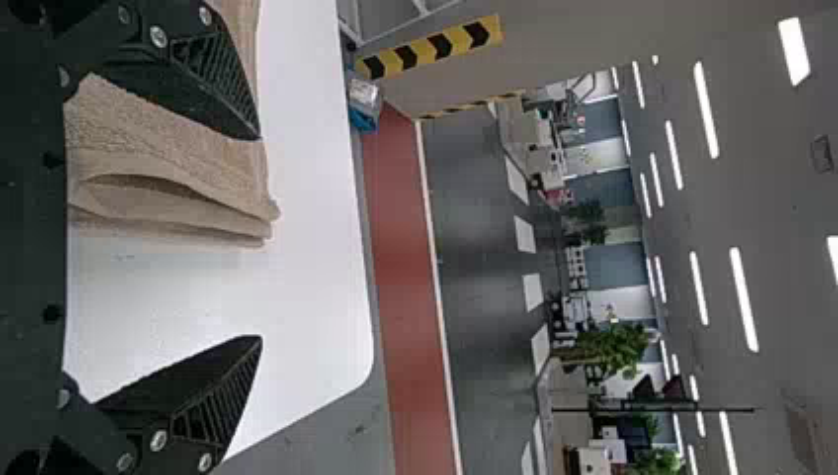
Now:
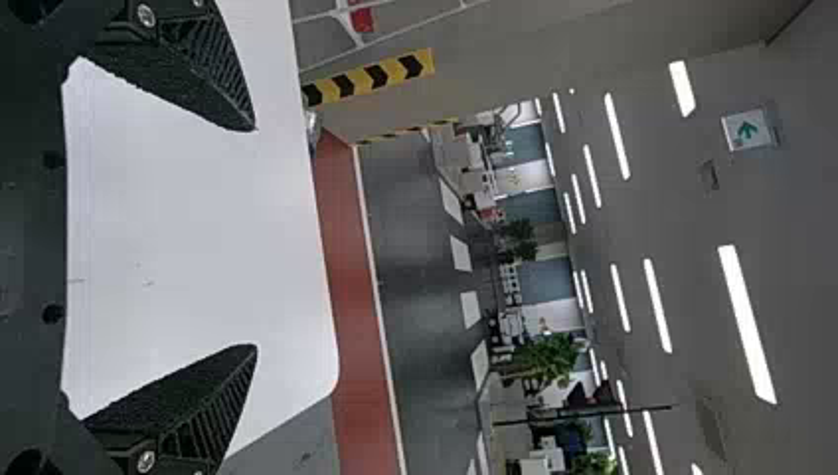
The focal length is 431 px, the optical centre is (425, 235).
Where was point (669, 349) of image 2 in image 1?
[755, 348]
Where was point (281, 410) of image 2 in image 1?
[298, 406]
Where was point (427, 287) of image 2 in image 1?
[488, 268]
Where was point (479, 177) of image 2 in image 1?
[547, 155]
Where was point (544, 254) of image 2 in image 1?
[615, 238]
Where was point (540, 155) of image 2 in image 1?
[615, 132]
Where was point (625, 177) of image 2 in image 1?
[713, 155]
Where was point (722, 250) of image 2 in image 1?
[831, 241]
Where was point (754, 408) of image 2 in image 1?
out of view
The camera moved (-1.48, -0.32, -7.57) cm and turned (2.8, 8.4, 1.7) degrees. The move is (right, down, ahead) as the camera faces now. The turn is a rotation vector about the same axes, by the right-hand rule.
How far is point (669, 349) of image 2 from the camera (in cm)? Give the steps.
Match in image 1: (755, 348)
Lens distortion: small
With the camera's turn undone = (755, 348) rotated by (-2.8, -8.4, -1.7) degrees = (671, 351)
Disparity in x = 671 - 669 = 2 px, too small to triangulate
Depth by eye ≈ 563.4 cm
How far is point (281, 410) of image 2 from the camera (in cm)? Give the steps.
Match in image 1: (298, 406)
Lens distortion: small
With the camera's turn undone = (298, 406) rotated by (-2.8, -8.4, -1.7) degrees = (228, 446)
Disparity in x = 228 - 281 = -53 px
Pixels from centre = 228 - 425 = -197 px
Depth = (focal length × move right - pixels from centre × move ahead) / disparity = (431 × (-1.48) - (-197) × (-7.57)) / (-53) = (-637.88 - 1491.29) / (-53) = -2129.17 / (-53) = 40.2 cm
